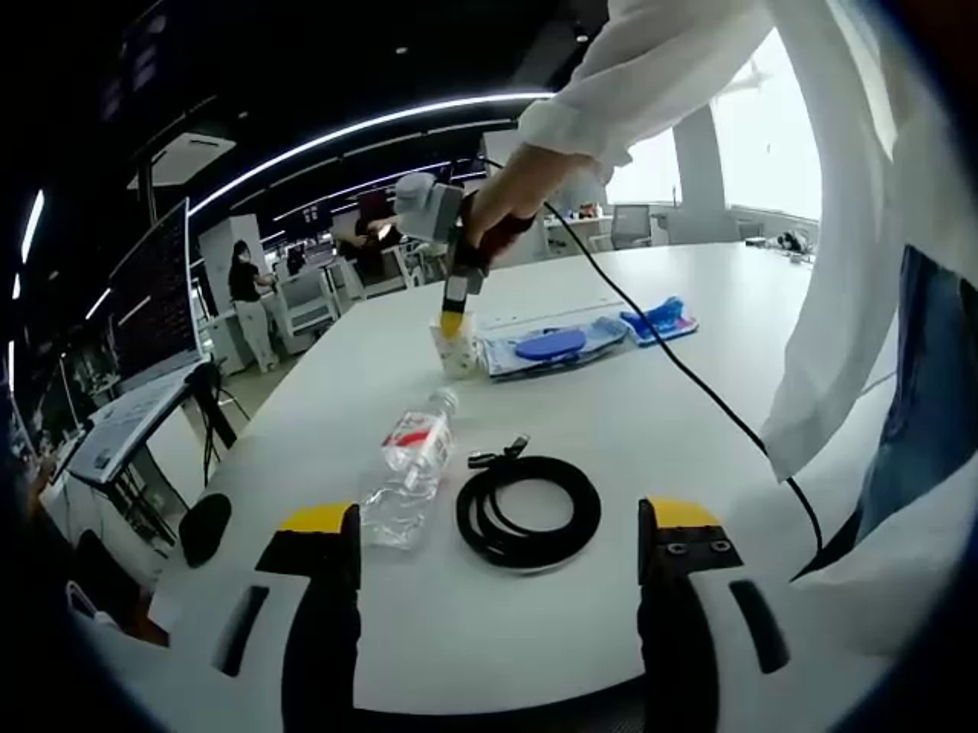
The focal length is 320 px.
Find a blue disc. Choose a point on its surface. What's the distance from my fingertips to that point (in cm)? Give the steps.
Where the fingertips would meet: pixel (493, 487), depth ≈ 12.4 cm
Blue disc: pixel (555, 344), depth ≈ 46.3 cm
Ahead = object depth − fingertip depth = 46.3 − 12.4 = 33.9 cm
Right of the fingertips ≈ 8.3 cm
Down from the fingertips ≈ -7.8 cm
Total distance = √(ahead² + right² + down²) = √(33.9² + 8.3² + (-7.8)²) = 35.8 cm
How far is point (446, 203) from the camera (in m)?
0.30
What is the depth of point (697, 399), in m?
0.31
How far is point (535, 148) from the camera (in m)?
0.26
